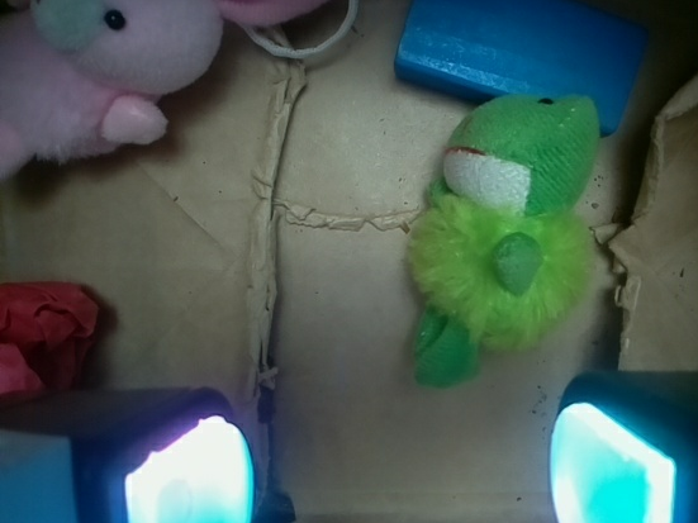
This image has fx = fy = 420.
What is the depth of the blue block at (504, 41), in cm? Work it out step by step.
Actual span ≈ 6.2 cm
Endpoints: (410, 11), (632, 82)
Span in the image = √((632 - 410)² + (82 - 11)²) = 233 px
Distance from the camera = focal length · actual span / span in the image = 420 · 6.2 / 233 = 11.2 cm
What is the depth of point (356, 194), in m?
0.121
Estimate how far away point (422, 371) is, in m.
0.109
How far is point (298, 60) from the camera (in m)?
0.113
